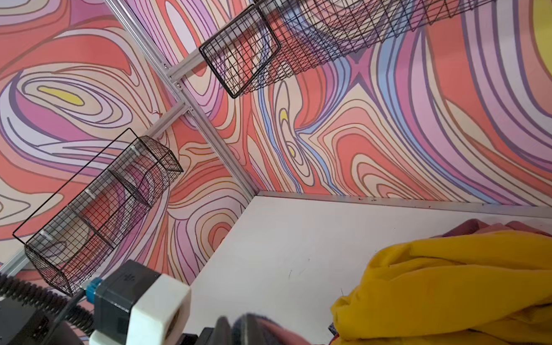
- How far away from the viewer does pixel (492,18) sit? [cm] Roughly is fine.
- Roughly 39 cm
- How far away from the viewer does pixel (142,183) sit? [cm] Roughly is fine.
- Roughly 74 cm
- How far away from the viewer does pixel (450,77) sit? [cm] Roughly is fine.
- Roughly 46 cm
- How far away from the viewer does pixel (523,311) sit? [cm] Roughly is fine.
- Roughly 24 cm
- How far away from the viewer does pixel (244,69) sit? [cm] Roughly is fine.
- Roughly 67 cm
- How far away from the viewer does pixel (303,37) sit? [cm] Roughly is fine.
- Roughly 53 cm
